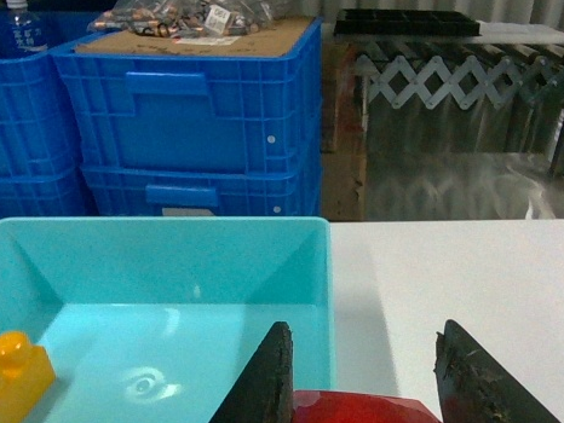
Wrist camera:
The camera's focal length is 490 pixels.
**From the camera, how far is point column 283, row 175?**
roughly 672mm

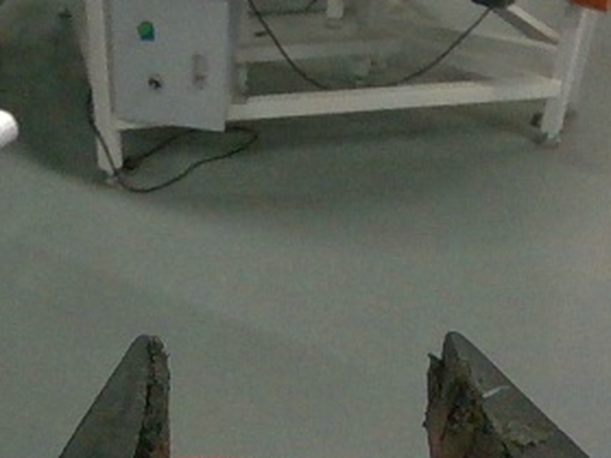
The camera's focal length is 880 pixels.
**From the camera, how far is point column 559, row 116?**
roughly 2257mm

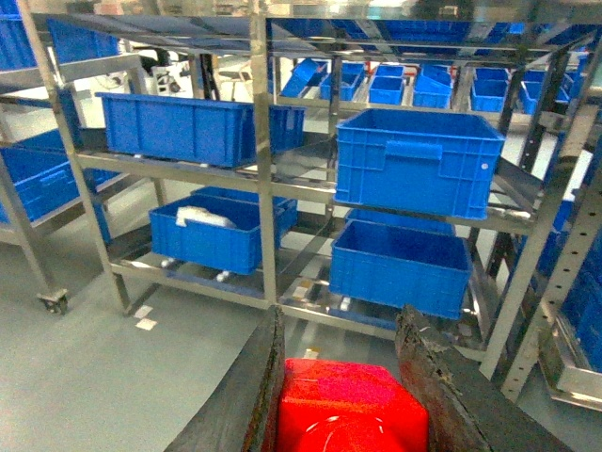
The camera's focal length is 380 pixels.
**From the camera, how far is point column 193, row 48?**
roughly 1455mm

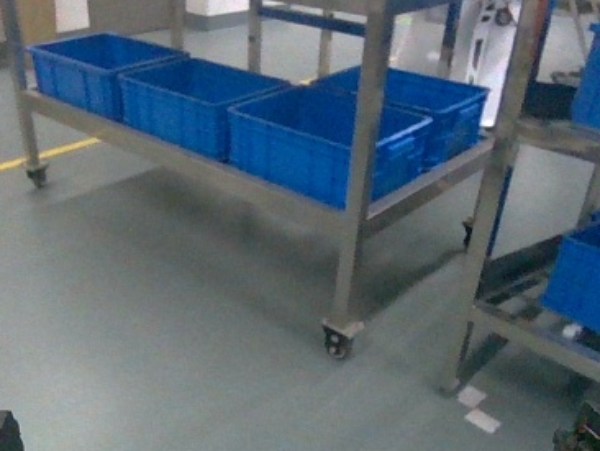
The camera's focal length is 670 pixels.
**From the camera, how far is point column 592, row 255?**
roughly 1380mm

